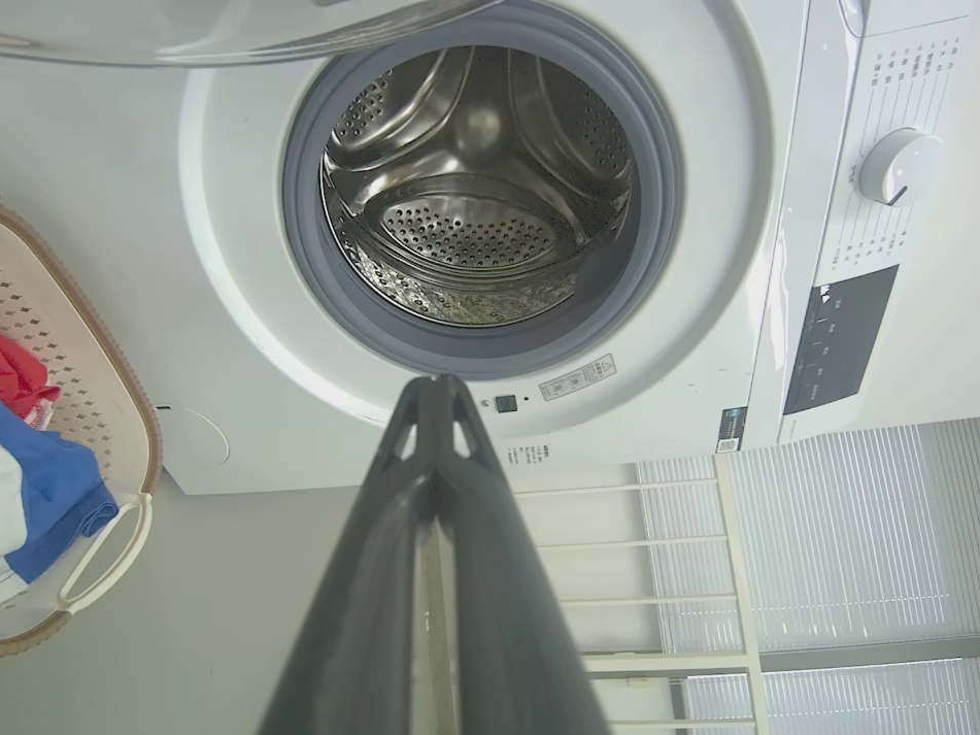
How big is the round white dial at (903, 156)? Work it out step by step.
True size ≈ 5.7 cm
Edges: (885, 204), (915, 129)
Size in the image = sqrt((915 - 885)^2 + (204 - 129)^2) = 81 px
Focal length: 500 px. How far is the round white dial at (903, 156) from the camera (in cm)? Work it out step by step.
Depth = focal length * true size / size in the image = 500 * 5.7 / 81 = 35.2 cm
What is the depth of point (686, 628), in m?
1.827
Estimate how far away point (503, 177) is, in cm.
80.7
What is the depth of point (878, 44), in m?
0.337
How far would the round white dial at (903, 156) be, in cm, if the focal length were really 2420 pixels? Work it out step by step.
Depth = focal length * true size / size in the image = 2420 * 5.7 / 81 = 170.3 cm
